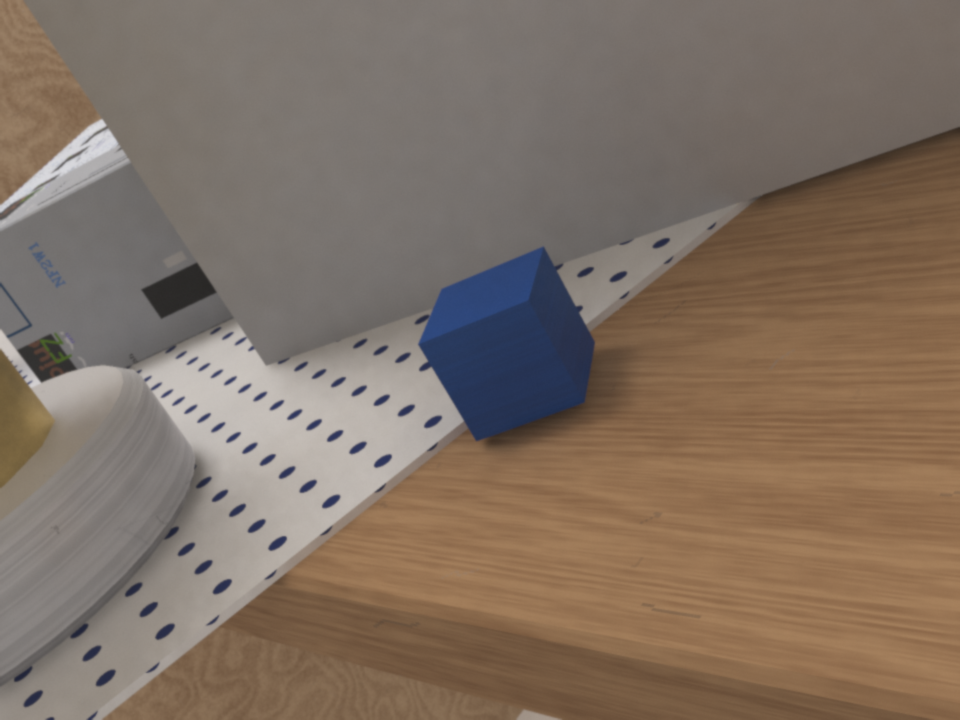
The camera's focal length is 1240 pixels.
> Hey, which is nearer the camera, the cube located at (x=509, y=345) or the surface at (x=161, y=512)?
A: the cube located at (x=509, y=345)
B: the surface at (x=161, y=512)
A: the cube located at (x=509, y=345)
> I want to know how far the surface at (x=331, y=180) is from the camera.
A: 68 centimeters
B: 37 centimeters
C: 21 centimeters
B: 37 centimeters
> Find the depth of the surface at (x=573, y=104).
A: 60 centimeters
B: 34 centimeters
B: 34 centimeters
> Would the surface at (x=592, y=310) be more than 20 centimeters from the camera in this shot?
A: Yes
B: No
A: Yes
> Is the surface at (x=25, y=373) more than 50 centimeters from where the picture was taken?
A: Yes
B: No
A: Yes
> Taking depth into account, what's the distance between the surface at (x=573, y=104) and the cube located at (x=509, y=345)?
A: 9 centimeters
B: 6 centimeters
A: 9 centimeters
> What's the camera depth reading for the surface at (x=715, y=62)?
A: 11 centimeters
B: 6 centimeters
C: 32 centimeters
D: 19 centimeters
C: 32 centimeters
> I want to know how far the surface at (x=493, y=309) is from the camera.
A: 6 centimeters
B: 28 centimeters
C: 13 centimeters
B: 28 centimeters
